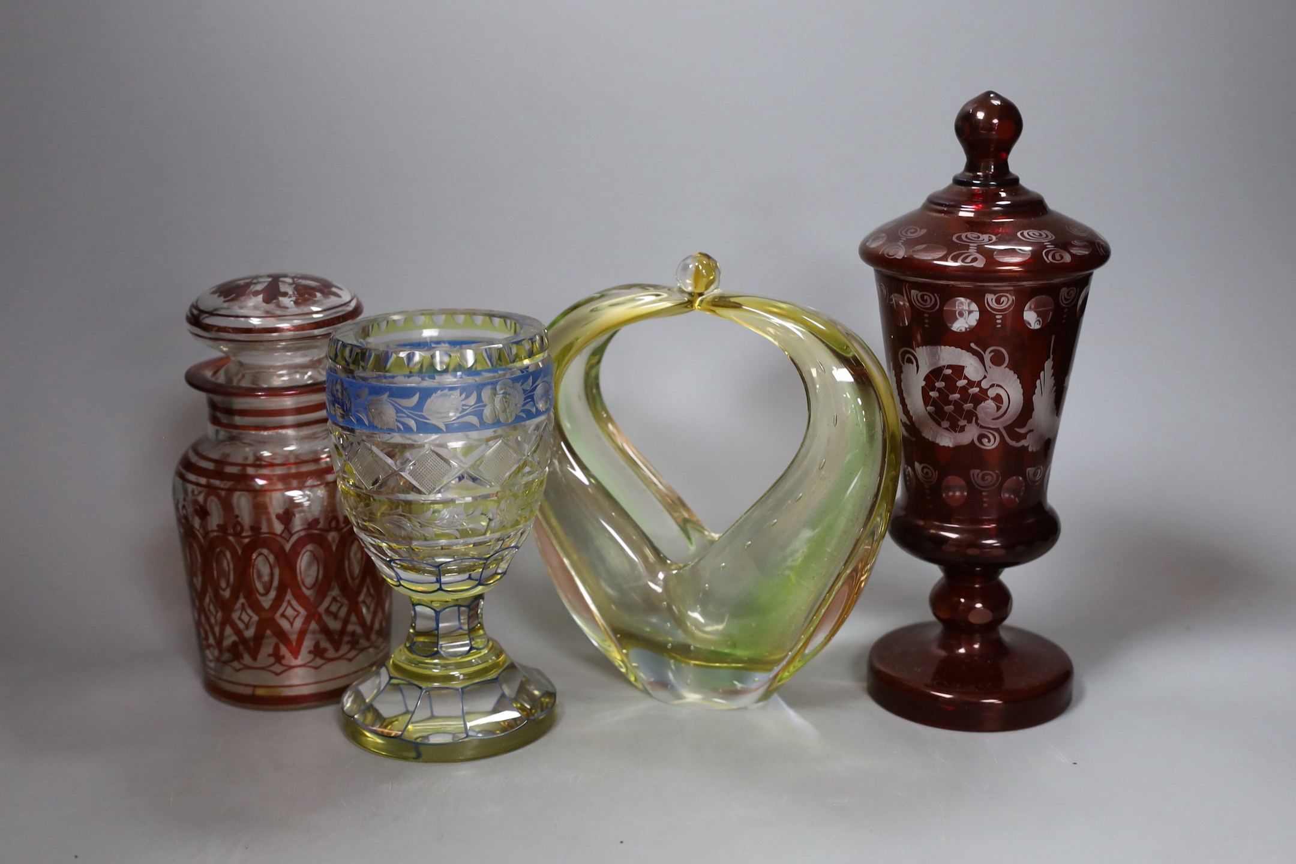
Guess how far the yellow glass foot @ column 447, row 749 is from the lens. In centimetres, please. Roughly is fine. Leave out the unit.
89

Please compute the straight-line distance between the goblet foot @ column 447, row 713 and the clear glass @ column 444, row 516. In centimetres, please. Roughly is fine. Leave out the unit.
8

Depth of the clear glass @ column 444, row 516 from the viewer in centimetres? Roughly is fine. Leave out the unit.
87

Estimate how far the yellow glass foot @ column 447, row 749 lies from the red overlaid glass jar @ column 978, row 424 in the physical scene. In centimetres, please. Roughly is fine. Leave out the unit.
24

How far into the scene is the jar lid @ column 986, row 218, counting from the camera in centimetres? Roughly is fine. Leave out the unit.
88

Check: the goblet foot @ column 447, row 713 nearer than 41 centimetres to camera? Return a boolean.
false

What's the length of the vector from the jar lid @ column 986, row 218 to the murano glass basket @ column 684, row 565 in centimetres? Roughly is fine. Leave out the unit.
19

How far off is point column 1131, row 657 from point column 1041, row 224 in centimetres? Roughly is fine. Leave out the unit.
20

